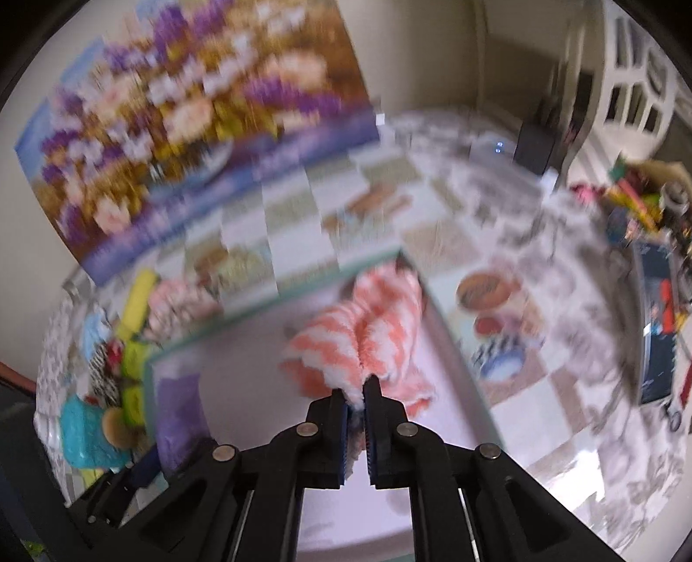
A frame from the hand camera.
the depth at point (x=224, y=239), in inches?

12.8 inches

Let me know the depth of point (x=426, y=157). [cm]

32.4 centimeters

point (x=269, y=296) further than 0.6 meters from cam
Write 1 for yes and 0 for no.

0

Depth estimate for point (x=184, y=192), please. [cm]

33.9 centimeters

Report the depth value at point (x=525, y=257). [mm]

225 millimeters

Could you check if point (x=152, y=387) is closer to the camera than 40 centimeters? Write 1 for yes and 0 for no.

1

